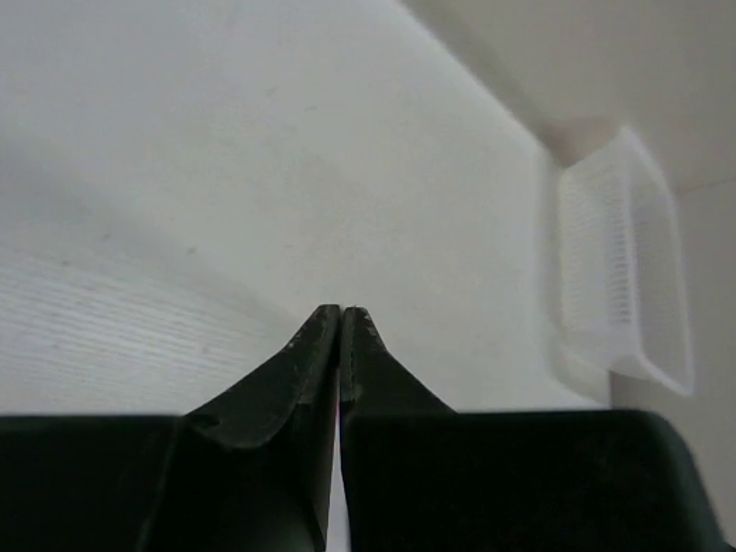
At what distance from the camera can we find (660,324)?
85.7 cm

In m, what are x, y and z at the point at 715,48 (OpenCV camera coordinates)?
(0.404, -0.264, 0.635)

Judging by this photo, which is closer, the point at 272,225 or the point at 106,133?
the point at 106,133

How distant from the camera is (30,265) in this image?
0.287 meters

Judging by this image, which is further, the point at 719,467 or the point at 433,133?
the point at 719,467

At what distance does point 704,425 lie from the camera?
0.794 m

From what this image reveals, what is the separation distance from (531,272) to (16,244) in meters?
0.579

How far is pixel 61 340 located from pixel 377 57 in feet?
1.289

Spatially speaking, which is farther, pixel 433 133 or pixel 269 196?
pixel 433 133

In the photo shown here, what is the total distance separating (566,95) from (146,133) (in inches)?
23.38

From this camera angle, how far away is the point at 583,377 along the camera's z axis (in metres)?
0.774

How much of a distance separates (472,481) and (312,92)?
46.7 cm

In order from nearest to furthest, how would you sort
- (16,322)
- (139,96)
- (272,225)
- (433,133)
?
1. (16,322)
2. (139,96)
3. (272,225)
4. (433,133)

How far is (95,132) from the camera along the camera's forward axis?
0.323 metres

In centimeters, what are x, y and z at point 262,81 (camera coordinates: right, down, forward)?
(-8.3, -15.3, 42.6)

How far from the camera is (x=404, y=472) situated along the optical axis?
3.2 centimetres

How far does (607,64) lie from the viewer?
26.69 inches

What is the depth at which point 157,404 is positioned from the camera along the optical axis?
32.7cm

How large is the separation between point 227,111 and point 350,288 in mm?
170

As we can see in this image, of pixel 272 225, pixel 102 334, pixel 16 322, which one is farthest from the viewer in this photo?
pixel 272 225

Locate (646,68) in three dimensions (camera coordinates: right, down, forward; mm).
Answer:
(345, -258, 678)

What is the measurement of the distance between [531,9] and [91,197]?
523 mm

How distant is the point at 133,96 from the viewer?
345 millimetres
